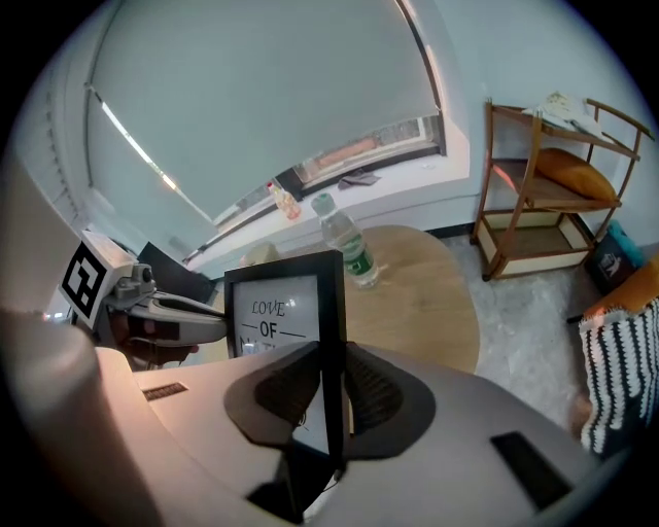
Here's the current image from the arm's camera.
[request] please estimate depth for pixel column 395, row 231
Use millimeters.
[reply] That's 430 millimeters.
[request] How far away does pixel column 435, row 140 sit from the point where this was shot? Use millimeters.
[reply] The depth is 686 millimeters.
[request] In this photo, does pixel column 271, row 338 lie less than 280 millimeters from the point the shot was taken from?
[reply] yes
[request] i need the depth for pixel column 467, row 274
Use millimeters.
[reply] Somewhere near 654 millimeters.
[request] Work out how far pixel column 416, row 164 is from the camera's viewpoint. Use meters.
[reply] It's 0.723 meters away.
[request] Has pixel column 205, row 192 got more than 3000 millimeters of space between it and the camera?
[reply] no
